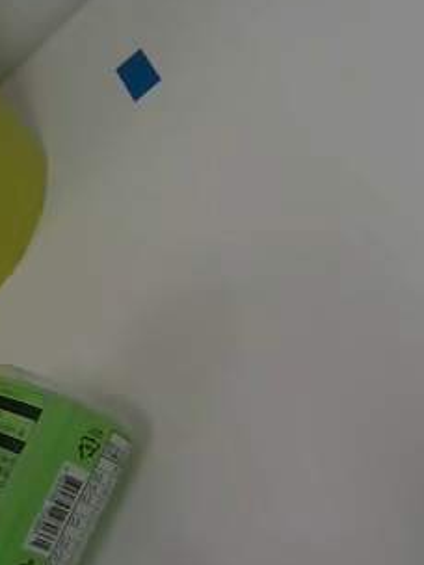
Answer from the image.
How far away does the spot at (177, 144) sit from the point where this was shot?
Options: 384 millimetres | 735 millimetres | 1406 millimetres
384 millimetres
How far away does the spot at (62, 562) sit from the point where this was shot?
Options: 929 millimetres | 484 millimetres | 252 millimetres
252 millimetres
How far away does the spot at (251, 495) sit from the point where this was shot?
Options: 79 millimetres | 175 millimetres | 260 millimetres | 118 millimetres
260 millimetres
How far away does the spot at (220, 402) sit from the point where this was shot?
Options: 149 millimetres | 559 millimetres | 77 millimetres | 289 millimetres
289 millimetres
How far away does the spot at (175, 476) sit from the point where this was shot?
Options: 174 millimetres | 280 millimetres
280 millimetres
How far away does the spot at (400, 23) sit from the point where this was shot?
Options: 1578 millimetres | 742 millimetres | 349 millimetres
349 millimetres
